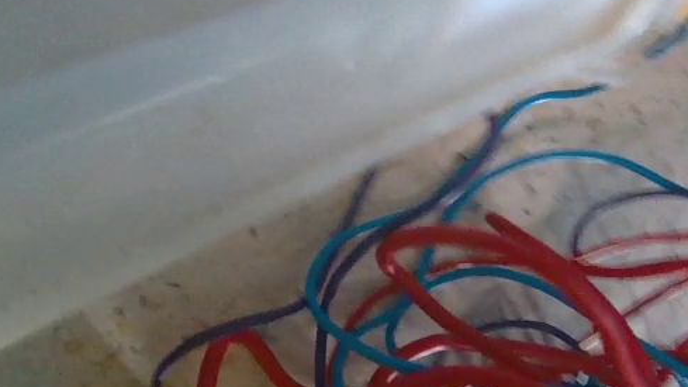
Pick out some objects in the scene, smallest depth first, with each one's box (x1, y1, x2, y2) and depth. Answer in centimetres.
- blue wire: [386, 266, 571, 355], 11.6 cm
- purple wire: [477, 319, 582, 350], 12.4 cm

